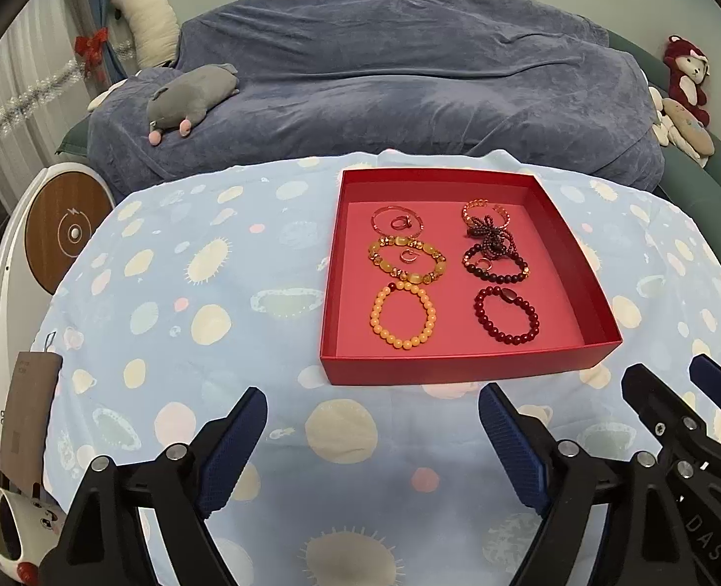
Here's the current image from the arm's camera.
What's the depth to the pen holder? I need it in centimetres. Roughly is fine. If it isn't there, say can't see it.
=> can't see it
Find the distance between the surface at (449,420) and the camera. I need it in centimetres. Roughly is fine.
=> 21 cm.
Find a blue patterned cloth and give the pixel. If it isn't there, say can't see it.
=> (221,328)
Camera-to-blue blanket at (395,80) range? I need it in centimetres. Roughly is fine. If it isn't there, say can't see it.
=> 88 cm.
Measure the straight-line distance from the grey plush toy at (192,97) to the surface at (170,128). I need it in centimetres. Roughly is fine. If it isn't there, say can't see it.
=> 14 cm.
